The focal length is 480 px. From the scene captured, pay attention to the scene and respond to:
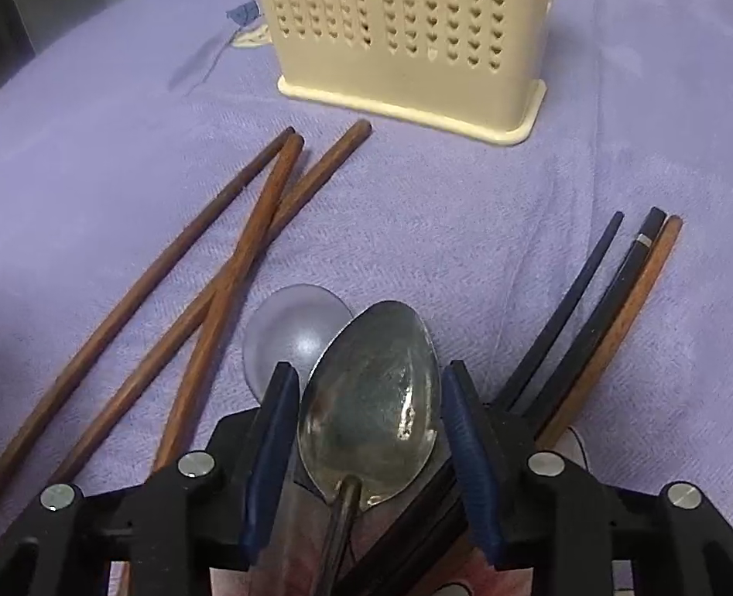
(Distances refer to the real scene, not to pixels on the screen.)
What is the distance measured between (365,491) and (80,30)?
1.553 feet

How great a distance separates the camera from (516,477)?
7.9cm

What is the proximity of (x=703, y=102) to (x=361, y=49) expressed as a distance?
0.192 metres

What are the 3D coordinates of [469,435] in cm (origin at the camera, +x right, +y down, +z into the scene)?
(2.1, 2.8, 9.2)

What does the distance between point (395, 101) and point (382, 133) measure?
0.017 m

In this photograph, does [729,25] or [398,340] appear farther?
[729,25]

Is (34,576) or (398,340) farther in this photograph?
(398,340)

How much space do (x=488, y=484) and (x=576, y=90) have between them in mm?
210

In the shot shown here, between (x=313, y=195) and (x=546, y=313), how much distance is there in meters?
0.100

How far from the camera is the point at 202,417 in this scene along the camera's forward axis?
0.139 m

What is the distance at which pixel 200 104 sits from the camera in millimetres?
232

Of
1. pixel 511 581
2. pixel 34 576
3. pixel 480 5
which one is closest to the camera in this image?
pixel 34 576

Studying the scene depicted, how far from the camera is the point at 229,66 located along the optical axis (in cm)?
25.2

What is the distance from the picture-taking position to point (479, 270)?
15.9cm

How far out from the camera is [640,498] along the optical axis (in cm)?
7.3

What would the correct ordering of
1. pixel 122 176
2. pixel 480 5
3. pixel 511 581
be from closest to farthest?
pixel 511 581 → pixel 480 5 → pixel 122 176

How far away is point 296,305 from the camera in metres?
0.143

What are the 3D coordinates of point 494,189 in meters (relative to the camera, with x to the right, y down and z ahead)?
(0.050, -0.042, 0.178)

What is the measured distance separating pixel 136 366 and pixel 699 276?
0.676ft

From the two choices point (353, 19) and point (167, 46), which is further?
point (167, 46)

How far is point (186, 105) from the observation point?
0.234 meters

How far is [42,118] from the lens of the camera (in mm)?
258

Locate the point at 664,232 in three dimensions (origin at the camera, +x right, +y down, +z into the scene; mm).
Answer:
(113, -22, 153)
